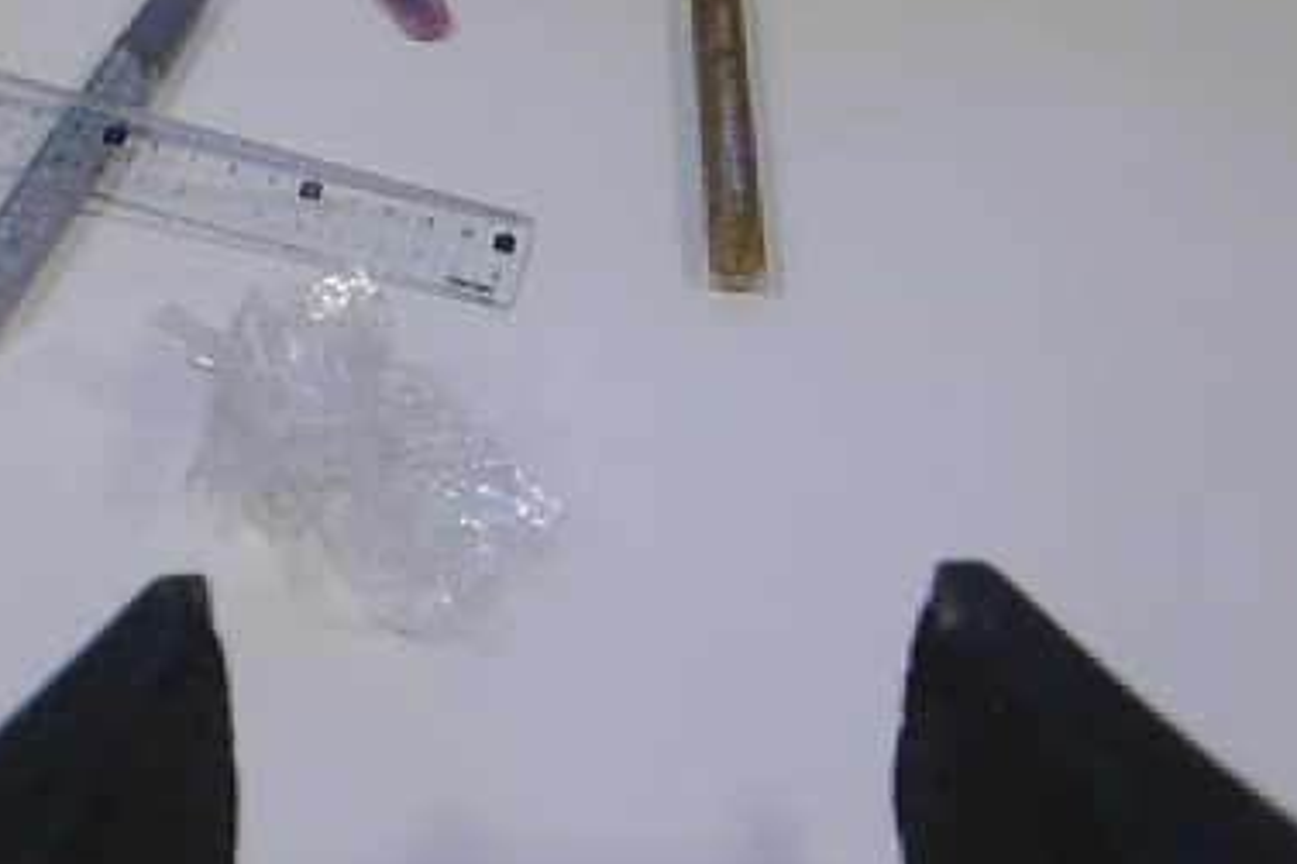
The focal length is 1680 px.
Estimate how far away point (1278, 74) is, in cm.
47.8
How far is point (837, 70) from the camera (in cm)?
46.9
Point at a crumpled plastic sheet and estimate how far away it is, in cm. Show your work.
Position in the image: (349, 449)
Endpoints: (231, 319), (473, 614)
Size in pixels = sqrt((473 - 231)**2 + (614 - 319)**2) = 382 px
Actual size ~ 8.8 cm
Distance = focal length * actual size / size in pixels = 1680 * 8.8 / 382 = 38.7 cm
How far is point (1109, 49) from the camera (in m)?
0.480
